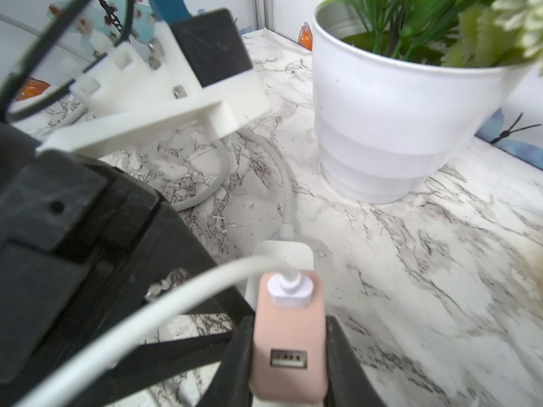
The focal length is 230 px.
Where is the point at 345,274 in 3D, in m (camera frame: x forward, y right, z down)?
(0.165, 0.054, 0.049)

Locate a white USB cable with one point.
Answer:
(166, 310)

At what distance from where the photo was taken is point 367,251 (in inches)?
6.85

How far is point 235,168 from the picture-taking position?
0.232 meters

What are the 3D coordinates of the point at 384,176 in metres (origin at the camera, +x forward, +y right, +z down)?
(0.159, 0.081, -0.018)

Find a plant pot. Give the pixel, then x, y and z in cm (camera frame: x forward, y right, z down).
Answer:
[378,140], at (13.5, 6.5, -3.5)

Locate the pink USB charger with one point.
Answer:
(288, 328)

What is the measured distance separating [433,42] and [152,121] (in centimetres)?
16.3

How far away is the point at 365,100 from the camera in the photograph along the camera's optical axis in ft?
0.396

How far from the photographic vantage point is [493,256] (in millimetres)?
166

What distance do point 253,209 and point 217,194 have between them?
0.038 meters

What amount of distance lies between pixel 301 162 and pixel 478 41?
0.149 metres

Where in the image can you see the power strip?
[284,250]

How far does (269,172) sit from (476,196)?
192 mm

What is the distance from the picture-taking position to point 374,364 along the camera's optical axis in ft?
0.437

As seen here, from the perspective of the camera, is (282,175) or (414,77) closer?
(414,77)

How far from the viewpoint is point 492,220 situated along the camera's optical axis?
183 millimetres

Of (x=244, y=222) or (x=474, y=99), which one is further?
(x=244, y=222)

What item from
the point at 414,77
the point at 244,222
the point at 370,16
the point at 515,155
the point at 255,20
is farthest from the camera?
the point at 255,20

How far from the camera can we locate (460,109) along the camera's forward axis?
108mm

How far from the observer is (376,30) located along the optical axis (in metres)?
0.135
